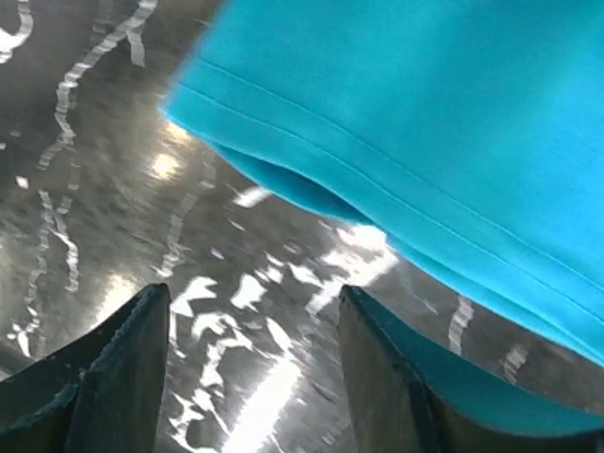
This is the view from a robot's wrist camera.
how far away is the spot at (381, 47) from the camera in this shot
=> Maybe 15.1 cm.
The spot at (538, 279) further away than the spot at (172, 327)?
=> no
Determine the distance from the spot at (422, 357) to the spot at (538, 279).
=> About 8.5 cm apart.
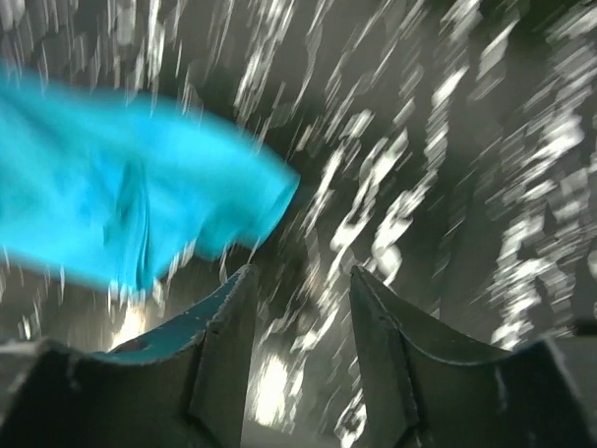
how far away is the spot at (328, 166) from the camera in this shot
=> Maybe 36.1 cm.
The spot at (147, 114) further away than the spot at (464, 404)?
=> yes
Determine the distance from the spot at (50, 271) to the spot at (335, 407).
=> About 28.0 cm apart.
